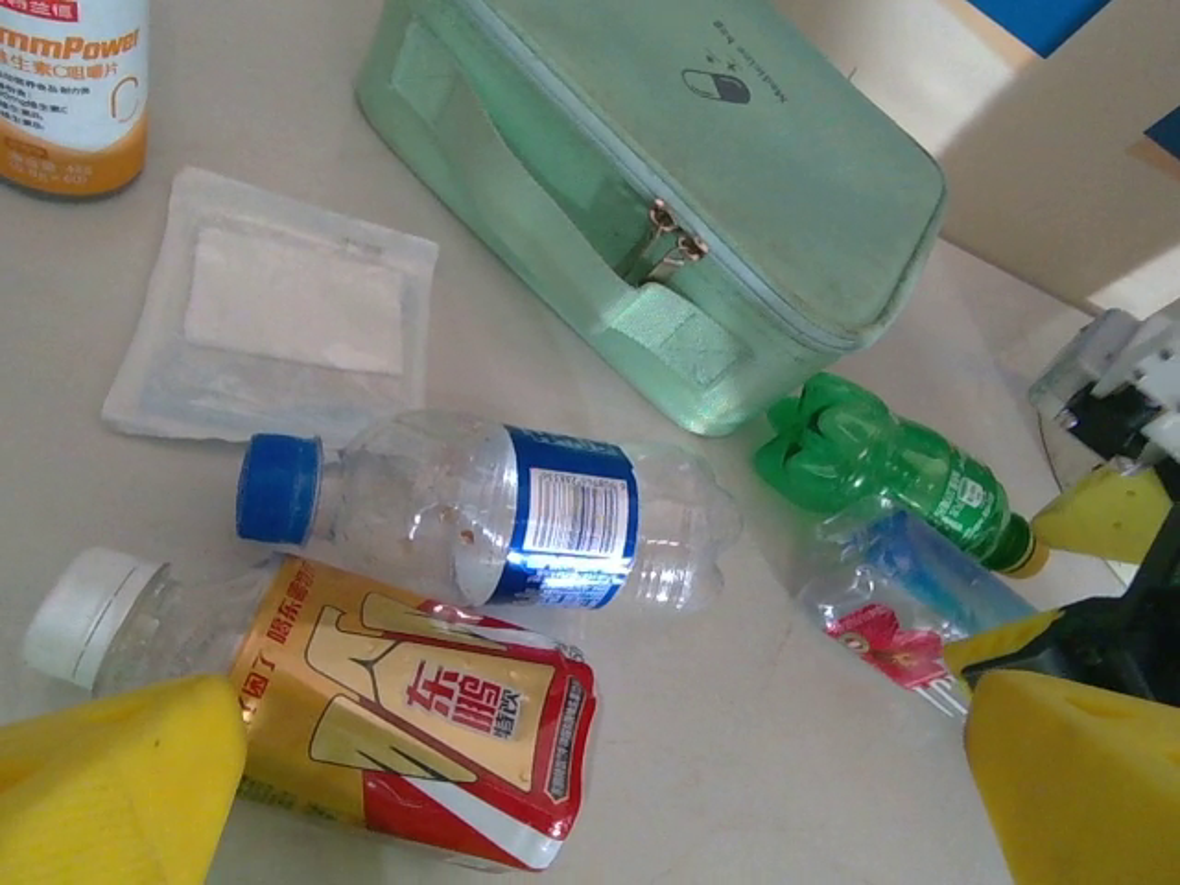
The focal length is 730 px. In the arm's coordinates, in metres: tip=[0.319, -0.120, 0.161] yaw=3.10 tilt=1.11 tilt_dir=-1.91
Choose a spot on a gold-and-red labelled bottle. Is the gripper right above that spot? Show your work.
Gold-and-red labelled bottle: pixel (369, 703)
Going straight down, the gripper lands at: (388, 799)
Offset right in the image: about -0.009 m
Offset up in the image: about 0.018 m
Image right, in the arm's axes = (cos(yaw), sin(yaw)) = (cos(3.10), sin(3.10)) = (-0.999, 0.042)
Image up, in the arm's axes = (-sin(yaw), cos(yaw)) = (-0.042, -0.999)
Move = offset right * image right + offset up * image up = -0.009 * (-0.999, 0.042) + 0.018 * (-0.042, -0.999) = (0.008, -0.018) m
Goal = tip + move = (0.319, -0.120) + (0.008, -0.018) = (0.327, -0.138) m
Length of the move = sqrt(0.008^2 + (-0.018)^2) = 0.01970 m
Lined up (within 0.02 m)? 0.01970 < 0.02, so yes
